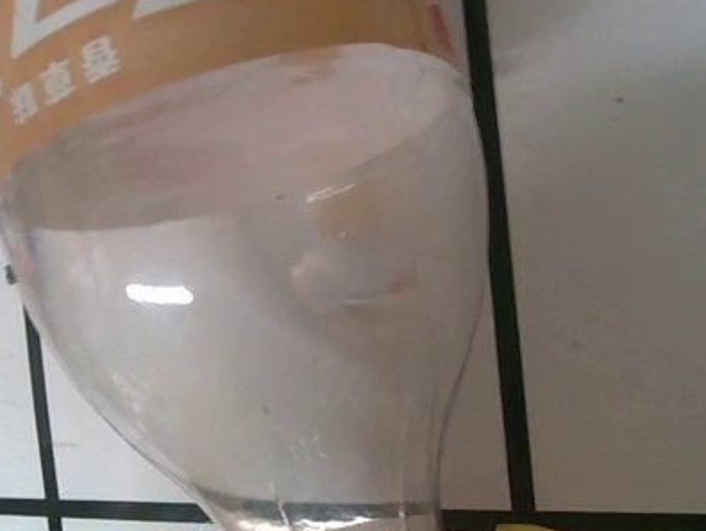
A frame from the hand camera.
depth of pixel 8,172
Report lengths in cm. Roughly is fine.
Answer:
8 cm
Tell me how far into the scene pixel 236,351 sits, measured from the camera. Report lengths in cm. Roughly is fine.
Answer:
8 cm
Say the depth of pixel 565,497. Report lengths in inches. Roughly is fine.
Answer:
4 in
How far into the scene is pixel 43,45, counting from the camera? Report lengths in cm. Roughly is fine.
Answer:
7 cm
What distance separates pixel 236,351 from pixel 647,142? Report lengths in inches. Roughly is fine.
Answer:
3 in
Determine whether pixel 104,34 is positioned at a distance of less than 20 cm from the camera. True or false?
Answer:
True
